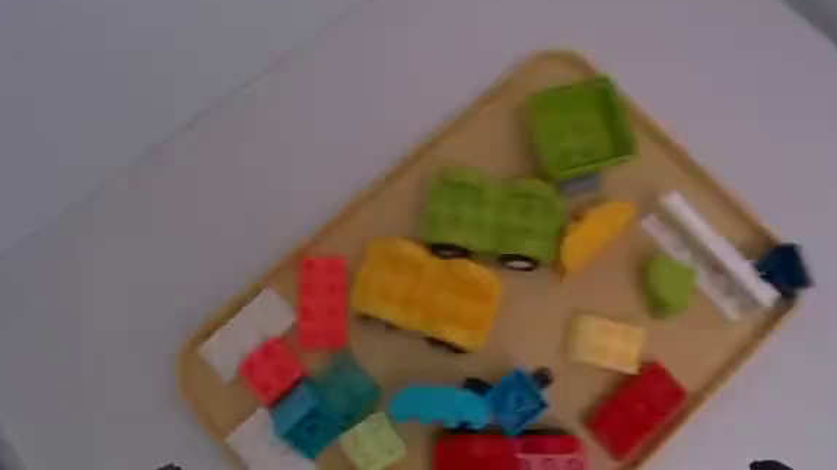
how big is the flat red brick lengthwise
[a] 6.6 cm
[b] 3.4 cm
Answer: a
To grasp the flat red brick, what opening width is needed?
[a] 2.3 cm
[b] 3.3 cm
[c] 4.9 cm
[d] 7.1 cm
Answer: b
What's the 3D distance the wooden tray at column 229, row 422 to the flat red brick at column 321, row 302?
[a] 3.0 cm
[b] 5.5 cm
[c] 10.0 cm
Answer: c
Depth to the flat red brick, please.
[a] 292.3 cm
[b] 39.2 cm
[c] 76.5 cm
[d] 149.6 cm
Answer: b
